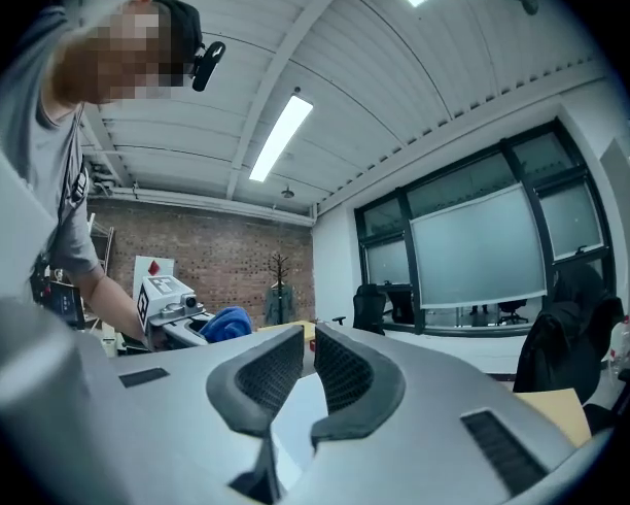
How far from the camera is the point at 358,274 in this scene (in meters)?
2.760

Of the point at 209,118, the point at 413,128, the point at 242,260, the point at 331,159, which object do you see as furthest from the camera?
the point at 242,260

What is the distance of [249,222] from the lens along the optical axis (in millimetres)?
2948

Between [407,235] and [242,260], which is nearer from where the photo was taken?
[407,235]

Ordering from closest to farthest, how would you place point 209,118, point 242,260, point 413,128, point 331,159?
point 209,118 < point 413,128 < point 331,159 < point 242,260

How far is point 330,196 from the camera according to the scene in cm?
311.3

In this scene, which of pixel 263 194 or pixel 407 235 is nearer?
pixel 407 235

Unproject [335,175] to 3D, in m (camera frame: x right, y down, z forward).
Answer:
(0.350, -1.314, 2.489)

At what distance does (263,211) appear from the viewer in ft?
9.079

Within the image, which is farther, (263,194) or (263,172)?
(263,194)

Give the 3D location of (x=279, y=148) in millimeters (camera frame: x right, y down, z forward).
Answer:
(-361, -1067, 1398)

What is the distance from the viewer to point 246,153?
5.882 feet

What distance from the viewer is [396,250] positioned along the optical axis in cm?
236.1

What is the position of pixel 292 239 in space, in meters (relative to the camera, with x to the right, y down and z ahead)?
(-0.498, -0.289, 3.457)

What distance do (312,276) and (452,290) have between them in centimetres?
267.0

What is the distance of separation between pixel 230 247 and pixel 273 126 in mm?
2194

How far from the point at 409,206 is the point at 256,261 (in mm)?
2898

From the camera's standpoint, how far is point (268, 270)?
117.67 inches

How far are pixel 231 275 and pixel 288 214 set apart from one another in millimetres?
1592

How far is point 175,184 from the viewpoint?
6.813 feet

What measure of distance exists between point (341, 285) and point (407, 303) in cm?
118.3

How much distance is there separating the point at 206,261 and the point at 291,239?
5.881 feet

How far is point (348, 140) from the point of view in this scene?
1.744 meters
